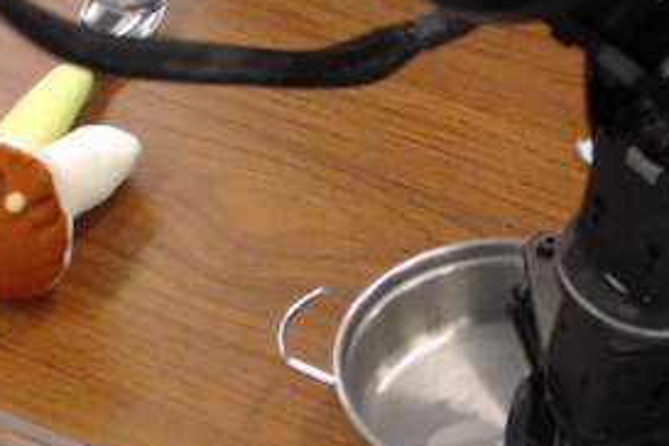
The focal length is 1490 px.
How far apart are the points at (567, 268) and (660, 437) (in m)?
0.054
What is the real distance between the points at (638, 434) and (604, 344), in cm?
3.4
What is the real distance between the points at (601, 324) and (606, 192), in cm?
2.7
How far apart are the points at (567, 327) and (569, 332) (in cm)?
0.2
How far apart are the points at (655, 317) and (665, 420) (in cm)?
4.1
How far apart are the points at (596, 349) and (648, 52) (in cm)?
9.9
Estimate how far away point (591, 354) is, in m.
0.320
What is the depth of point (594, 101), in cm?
29.6
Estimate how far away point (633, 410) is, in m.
0.327
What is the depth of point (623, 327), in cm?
30.0
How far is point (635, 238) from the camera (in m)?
0.294
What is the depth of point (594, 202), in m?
0.301
